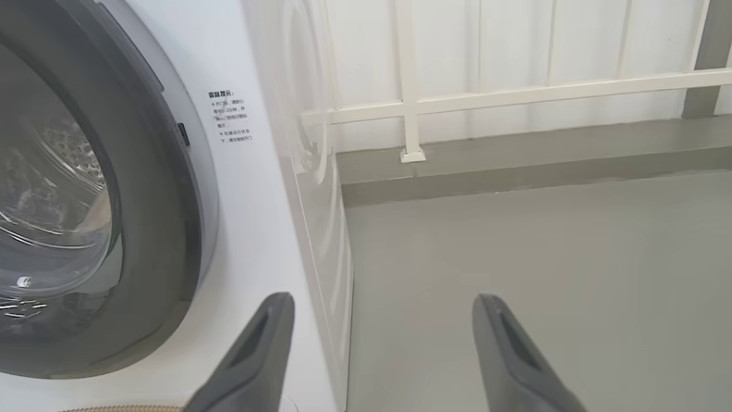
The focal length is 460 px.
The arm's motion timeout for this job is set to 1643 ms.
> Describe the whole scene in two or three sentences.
A white front-loading washing machine with a dark round door stands on the left, with some dark printed text on its front. To its right is a bare grey floor leading to a low ledge with a white railing. Two dark gripper fingers reach in from the bottom edge.
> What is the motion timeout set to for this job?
1643 ms
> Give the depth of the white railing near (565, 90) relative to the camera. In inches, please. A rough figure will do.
45 in
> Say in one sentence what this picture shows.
A gripper's view of a white washing machine beside an open grey floor, with a white railing at the back.
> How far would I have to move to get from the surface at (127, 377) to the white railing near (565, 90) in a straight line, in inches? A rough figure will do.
44 in
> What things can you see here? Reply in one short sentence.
A white front-loading washing machine, a white railing, a grey floor with a raised ledge, and two dark gripper fingers.
